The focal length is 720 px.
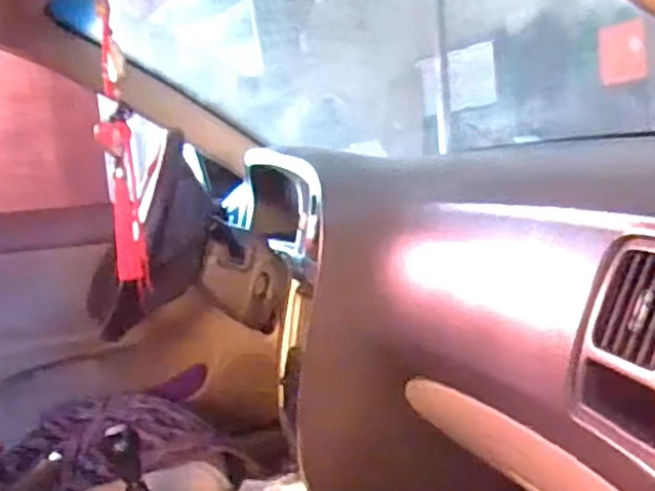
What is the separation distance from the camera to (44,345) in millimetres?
1785

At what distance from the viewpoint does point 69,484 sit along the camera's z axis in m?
1.256

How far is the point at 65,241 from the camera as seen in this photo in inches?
77.79

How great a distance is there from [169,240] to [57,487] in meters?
0.475

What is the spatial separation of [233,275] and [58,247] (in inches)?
35.43

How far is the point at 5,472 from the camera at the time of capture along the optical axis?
1.315 metres

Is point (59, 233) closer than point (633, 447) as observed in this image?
No

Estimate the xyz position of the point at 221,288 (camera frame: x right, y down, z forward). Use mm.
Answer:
(-183, 75, 1252)

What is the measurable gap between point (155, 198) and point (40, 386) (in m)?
0.831

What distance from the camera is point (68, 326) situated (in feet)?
6.137

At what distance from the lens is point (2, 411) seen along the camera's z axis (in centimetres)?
159.4

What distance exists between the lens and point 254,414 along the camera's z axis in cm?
191.4

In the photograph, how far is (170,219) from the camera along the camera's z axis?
45.86 inches

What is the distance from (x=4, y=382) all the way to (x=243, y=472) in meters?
0.682

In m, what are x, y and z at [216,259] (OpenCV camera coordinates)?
(-0.190, 0.025, 1.240)

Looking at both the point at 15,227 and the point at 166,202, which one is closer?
the point at 166,202

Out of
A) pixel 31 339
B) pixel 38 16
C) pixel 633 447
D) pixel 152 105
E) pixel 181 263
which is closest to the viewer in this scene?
pixel 633 447

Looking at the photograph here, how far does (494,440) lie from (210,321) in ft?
3.848

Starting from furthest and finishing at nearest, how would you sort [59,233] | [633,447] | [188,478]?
[59,233], [188,478], [633,447]

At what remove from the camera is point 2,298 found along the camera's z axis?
5.658 feet

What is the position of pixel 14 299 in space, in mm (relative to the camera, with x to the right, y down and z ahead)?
(-765, 133, 1764)

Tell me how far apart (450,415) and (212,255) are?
2.039 feet
